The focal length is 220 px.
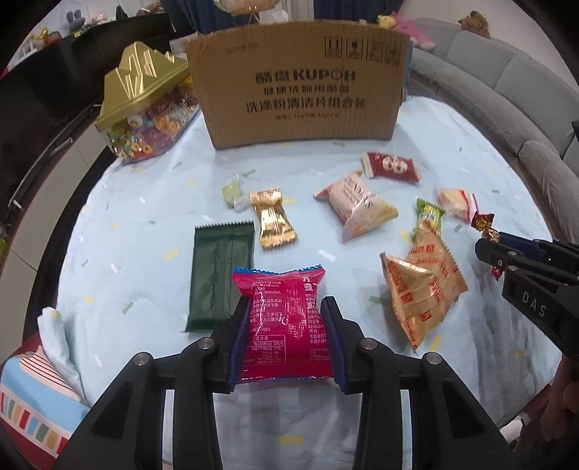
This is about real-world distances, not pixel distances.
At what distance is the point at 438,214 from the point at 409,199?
0.036m

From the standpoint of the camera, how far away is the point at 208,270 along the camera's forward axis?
0.158 m

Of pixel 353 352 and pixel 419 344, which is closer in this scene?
pixel 353 352

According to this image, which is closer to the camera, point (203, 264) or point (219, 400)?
point (219, 400)

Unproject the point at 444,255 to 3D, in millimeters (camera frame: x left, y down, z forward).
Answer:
(-107, 7, 123)

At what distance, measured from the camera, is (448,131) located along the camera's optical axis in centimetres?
26.7

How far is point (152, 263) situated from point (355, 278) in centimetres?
17.5

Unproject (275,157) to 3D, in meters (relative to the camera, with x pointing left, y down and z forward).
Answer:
(0.013, -0.100, 0.238)

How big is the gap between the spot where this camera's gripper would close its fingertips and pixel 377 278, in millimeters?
72

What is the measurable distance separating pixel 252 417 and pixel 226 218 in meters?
0.162

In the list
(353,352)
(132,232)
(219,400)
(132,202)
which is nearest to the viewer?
(353,352)

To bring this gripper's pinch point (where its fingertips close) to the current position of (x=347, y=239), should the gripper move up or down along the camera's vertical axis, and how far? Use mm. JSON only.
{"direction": "up", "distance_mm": 40}

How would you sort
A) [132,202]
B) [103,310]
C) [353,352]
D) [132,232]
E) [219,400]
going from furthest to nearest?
[132,202] > [132,232] > [103,310] > [219,400] > [353,352]

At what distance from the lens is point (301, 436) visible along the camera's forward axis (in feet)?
0.328

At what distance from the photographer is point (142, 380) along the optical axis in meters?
0.050

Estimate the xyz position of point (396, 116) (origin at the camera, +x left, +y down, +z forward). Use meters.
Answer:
(-0.134, -0.157, 0.214)

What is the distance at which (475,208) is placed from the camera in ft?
0.578

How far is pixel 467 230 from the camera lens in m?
0.167

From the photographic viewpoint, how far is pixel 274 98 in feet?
0.656

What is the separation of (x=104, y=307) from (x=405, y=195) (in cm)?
31.6

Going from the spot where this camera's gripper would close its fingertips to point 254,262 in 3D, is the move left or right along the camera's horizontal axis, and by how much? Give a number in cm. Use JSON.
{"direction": "left", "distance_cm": 2.5}

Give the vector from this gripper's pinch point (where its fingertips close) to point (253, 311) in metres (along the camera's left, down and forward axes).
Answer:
(0.016, -0.004, -0.030)

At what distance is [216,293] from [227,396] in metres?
0.073

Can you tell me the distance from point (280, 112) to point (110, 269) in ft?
0.819

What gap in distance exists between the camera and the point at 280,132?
0.240 m

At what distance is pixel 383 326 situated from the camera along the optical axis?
134mm

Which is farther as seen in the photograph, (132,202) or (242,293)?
(132,202)
